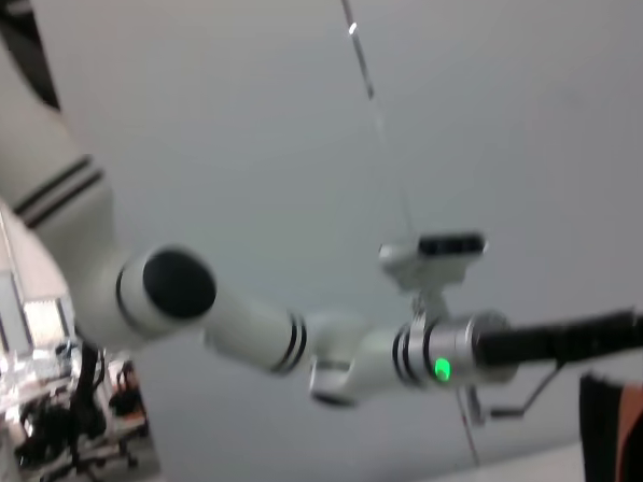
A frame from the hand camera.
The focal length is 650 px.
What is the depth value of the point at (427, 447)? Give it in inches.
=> 33 inches
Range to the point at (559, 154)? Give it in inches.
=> 32 inches
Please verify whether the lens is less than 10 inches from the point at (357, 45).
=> Nope
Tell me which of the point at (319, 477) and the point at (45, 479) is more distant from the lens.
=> The point at (45, 479)
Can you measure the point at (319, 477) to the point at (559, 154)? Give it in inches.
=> 20 inches
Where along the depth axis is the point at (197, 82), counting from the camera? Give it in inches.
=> 32 inches
